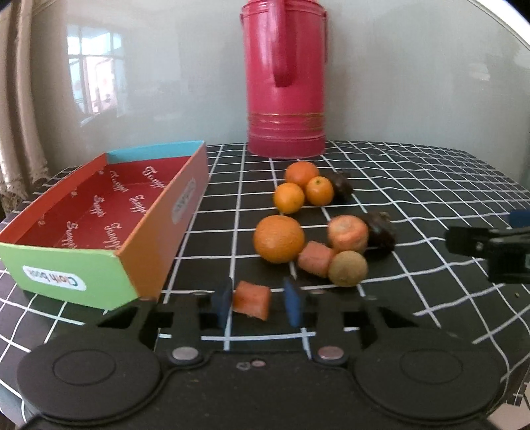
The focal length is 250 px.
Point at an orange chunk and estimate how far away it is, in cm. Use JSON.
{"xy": [251, 300], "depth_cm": 14.1}
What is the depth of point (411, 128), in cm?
52.0
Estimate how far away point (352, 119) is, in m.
0.514
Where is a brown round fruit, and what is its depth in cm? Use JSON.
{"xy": [348, 268], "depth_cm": 15.7}
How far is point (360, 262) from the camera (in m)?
0.160
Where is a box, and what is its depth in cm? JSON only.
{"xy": [99, 232], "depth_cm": 23.2}
